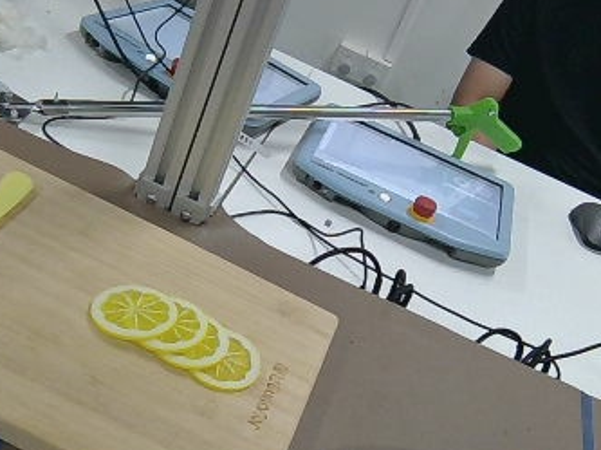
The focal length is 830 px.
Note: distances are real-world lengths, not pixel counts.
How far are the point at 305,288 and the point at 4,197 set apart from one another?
25.1 centimetres

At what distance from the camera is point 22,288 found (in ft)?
1.856

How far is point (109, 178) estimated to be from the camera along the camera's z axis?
0.723 m

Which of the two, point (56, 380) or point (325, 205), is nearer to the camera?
point (56, 380)

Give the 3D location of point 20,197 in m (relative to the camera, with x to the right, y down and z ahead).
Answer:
(-0.212, -0.020, 0.632)

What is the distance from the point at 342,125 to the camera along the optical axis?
1.174 metres

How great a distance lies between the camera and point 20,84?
1.010 metres

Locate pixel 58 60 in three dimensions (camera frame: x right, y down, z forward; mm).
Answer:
(-313, -212, 1089)

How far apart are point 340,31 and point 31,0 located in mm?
1530

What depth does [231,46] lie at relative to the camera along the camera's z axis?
63.3cm

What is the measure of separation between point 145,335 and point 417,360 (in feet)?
0.803

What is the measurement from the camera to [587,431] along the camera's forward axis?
699 millimetres

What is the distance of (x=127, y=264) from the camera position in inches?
24.59

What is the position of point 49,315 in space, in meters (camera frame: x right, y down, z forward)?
(-0.168, 0.061, 0.555)

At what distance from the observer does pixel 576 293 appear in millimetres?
1098

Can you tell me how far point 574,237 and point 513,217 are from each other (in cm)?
10.1

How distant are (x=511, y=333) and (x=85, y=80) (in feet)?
2.021

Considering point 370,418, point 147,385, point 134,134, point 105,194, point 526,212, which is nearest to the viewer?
point 147,385

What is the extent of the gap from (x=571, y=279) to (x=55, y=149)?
0.715m

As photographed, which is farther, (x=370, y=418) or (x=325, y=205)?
(x=325, y=205)

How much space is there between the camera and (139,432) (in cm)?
50.4

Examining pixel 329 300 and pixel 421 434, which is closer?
pixel 421 434

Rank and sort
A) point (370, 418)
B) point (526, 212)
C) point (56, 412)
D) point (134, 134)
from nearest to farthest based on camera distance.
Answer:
point (56, 412), point (370, 418), point (134, 134), point (526, 212)
